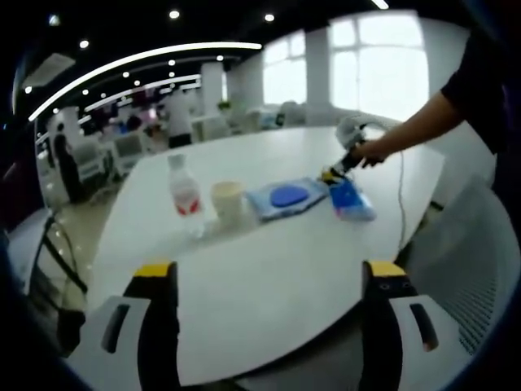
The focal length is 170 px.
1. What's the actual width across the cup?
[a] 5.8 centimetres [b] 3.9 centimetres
a
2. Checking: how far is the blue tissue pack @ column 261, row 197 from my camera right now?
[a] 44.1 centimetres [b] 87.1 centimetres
a
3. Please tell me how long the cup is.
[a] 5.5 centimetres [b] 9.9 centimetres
b
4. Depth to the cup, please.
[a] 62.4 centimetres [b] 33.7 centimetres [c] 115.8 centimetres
b
